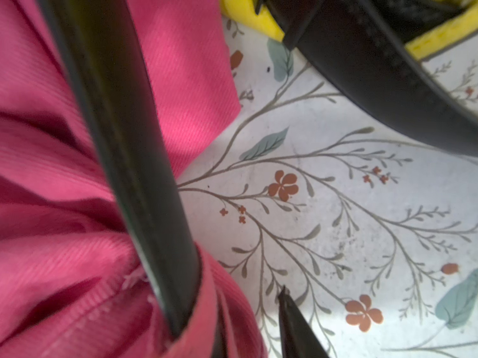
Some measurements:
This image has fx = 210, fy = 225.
Question: Calculate the end-effector-frame translation, excluding approach, that aligns the gripper with the yellow cloth @ (453,29). Use cm.
Answer: Aiming the tool tip at the yellow cloth @ (453,29) without moving forward requires 7.2cm to the right and 10.0cm up.

Question: What's the along-axis gap between the gripper tips and the yellow cloth @ (453,29)? Use cm.
Answer: Along where the gripper points, the separation between its tips and the yellow cloth @ (453,29) is 2.5cm.

